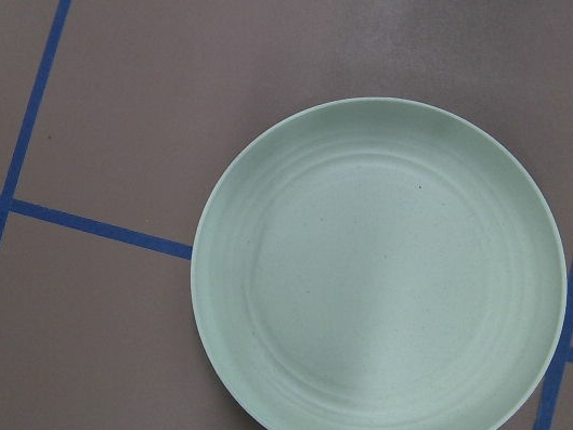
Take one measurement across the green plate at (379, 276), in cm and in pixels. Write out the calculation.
Physical size ~ 22.9 cm
Edge pixels: (192, 282), (565, 282)
Size in pixels = 565 - 192 = 373 px
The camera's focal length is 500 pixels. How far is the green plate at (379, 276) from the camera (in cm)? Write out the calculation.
Distance from the camera = focal length * physical size / size in pixels = 500 * 22.9 / 373 = 30.7 cm
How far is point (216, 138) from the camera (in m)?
0.364
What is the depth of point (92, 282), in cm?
37.1
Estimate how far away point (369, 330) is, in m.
0.327
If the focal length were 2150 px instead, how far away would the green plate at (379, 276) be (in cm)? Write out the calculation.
Distance from the camera = focal length * physical size / size in pixels = 2150 * 22.9 / 373 = 132.0 cm
